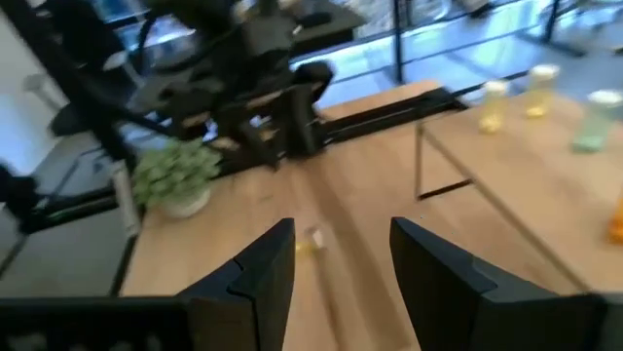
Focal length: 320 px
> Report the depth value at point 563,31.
around 2.870 m
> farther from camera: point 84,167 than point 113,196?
yes
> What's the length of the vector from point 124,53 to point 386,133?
around 2.278 m
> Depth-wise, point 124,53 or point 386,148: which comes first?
point 386,148
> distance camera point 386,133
around 0.709 m
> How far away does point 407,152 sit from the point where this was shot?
around 0.643 m
